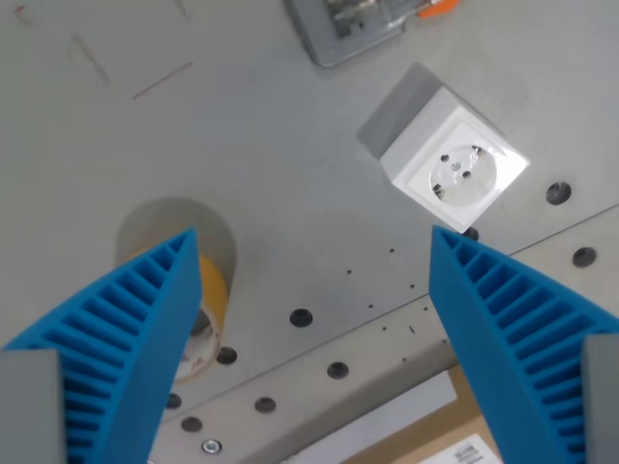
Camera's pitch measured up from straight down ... 26°
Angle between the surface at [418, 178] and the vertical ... 84°
